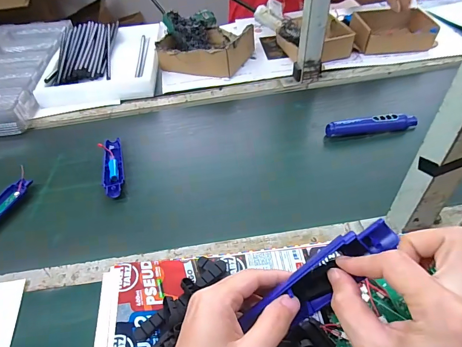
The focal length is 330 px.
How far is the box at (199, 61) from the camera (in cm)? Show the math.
Edges: (157, 58), (254, 48)
True span ~ 26.1 cm
Span in pixels = sqrt((254 - 157)**2 + (58 - 48)**2) = 98 px
Distance from the camera = focal length * true span / span in pixels = 330 * 26.1 / 98 = 87.9 cm
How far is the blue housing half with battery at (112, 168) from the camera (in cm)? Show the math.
Edges: (108, 139), (115, 199)
True span ~ 11.6 cm
Span in pixels = sqrt((115 - 108)**2 + (199 - 139)**2) = 60 px
Distance from the camera = focal length * true span / span in pixels = 330 * 11.6 / 60 = 63.8 cm
